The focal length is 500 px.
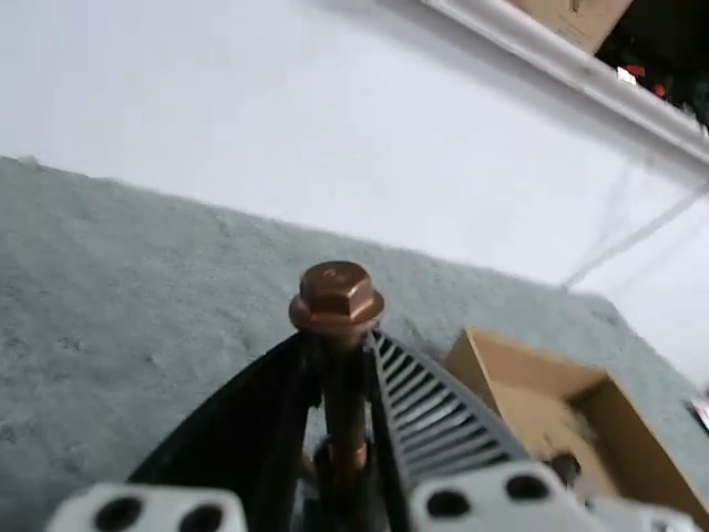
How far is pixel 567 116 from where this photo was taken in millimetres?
551

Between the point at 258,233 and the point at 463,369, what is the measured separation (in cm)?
21.8

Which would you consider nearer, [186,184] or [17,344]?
[17,344]

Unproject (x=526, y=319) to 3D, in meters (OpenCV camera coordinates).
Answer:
(0.198, 0.063, 0.576)

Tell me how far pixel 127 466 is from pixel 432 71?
1.328ft

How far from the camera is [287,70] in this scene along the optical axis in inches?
16.71

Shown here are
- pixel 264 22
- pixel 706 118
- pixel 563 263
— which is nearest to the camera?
pixel 264 22

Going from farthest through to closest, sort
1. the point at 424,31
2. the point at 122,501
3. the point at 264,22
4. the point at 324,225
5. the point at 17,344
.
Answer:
1. the point at 324,225
2. the point at 424,31
3. the point at 264,22
4. the point at 17,344
5. the point at 122,501

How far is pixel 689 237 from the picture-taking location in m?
0.747

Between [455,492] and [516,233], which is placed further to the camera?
[516,233]

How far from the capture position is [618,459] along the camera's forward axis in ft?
1.304

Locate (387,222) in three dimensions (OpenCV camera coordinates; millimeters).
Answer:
(35, -47, 551)

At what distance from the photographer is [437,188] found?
0.547 meters

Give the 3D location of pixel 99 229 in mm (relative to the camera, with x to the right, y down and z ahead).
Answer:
(-183, -25, 358)

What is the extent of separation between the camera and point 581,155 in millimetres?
589

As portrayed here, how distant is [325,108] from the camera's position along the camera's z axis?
1.488 feet

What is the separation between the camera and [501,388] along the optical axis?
416mm

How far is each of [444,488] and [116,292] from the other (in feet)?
0.941

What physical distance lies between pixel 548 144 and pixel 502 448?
21.32 inches

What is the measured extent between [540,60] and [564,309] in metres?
0.331

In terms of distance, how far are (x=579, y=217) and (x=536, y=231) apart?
6.3 cm

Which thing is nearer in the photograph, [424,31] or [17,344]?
[17,344]

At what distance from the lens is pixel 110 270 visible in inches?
12.90
